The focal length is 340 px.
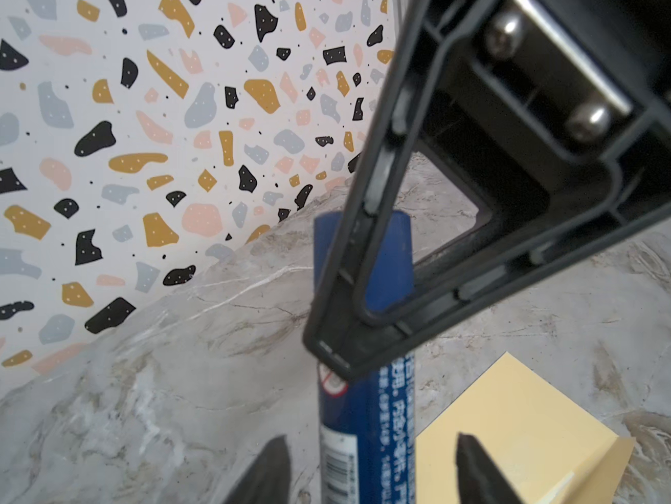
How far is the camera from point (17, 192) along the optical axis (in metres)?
0.43

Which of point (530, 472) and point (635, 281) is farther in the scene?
point (635, 281)

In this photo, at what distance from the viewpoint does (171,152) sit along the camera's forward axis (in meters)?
0.51

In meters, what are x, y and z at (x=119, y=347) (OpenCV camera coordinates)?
(-0.273, 0.116, 0.474)

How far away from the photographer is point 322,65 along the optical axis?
619mm

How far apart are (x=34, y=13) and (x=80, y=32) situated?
0.04 m

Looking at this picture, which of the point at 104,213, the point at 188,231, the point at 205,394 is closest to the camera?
the point at 205,394

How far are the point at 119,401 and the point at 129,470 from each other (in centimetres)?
8.8

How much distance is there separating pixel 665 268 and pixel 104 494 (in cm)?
62.7

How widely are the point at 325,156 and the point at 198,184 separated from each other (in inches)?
9.50

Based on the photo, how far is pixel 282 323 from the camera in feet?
1.44

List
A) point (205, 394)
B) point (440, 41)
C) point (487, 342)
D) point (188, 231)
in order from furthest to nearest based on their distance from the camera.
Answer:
point (188, 231)
point (205, 394)
point (487, 342)
point (440, 41)

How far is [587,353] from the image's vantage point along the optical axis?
1.021 ft

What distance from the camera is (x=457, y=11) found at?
0.06 metres

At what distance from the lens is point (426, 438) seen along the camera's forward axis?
0.958 ft

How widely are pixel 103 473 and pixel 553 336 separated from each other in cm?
46.1

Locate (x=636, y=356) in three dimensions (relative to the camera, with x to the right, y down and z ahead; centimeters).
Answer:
(29.3, 9.4, 29.7)

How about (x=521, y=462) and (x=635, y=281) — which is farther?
(x=635, y=281)

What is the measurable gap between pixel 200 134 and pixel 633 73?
21.54 inches

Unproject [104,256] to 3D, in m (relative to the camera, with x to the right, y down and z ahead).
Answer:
(-0.304, 0.007, 0.499)

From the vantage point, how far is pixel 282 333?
427 mm

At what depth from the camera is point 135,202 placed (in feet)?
1.65

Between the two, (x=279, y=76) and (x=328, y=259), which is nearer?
(x=328, y=259)
